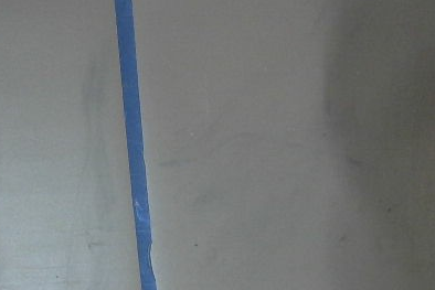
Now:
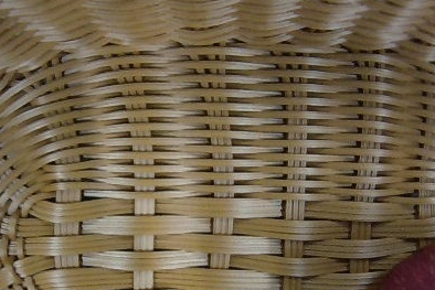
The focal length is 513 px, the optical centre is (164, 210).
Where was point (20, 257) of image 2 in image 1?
out of view
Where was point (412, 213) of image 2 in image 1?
out of view
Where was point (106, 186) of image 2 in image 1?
out of view
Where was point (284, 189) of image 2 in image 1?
out of view
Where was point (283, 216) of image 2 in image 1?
out of view
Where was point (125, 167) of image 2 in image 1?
out of view
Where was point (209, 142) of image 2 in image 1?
out of view
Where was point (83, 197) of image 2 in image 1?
out of view
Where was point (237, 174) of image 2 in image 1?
out of view
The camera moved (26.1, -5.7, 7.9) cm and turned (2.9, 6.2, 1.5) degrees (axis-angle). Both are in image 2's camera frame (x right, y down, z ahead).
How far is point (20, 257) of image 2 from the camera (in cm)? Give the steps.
Match in image 1: out of view, so can't triangulate
Estimated depth ≈ 22.9 cm
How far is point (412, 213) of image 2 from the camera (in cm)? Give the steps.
Match in image 1: out of view, so can't triangulate
Estimated depth ≈ 23.1 cm
